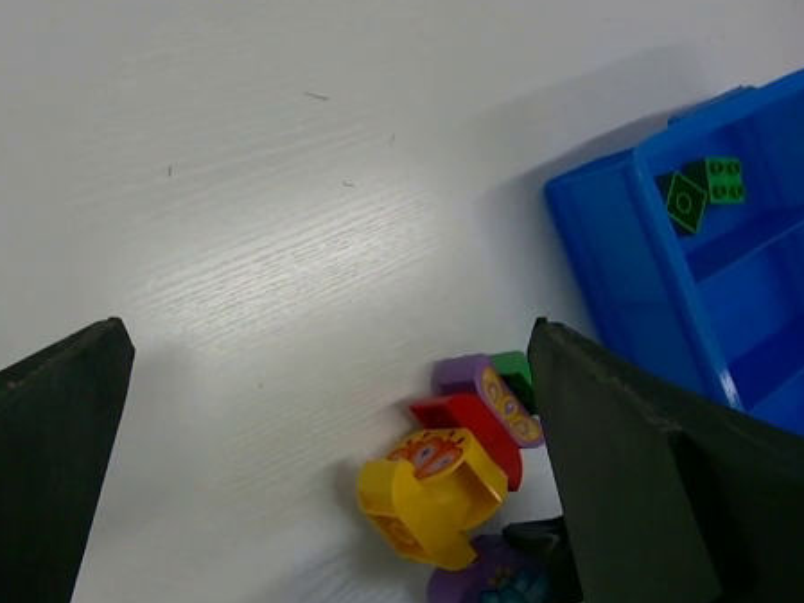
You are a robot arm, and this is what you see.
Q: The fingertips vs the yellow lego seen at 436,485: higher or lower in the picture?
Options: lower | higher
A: higher
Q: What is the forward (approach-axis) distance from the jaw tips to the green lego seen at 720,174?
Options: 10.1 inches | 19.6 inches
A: 10.1 inches
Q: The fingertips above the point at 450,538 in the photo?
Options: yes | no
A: yes
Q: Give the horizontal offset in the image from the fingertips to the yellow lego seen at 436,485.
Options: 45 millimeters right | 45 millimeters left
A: 45 millimeters right
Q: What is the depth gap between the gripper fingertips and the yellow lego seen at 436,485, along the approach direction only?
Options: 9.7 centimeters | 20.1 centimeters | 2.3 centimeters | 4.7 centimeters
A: 4.7 centimeters
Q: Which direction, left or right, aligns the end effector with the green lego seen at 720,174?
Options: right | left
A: right
